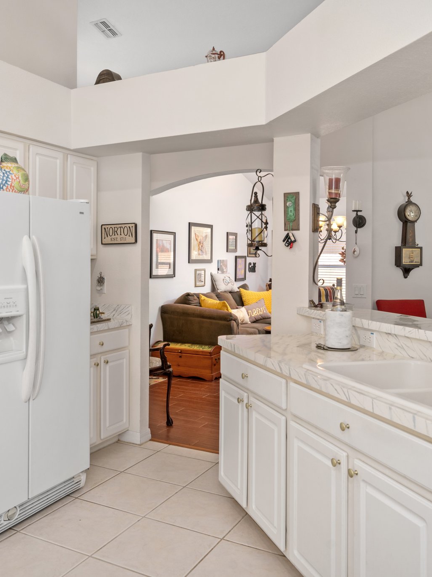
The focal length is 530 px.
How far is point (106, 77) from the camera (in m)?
3.64
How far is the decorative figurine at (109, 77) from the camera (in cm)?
369.2
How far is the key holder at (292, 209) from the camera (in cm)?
326.3
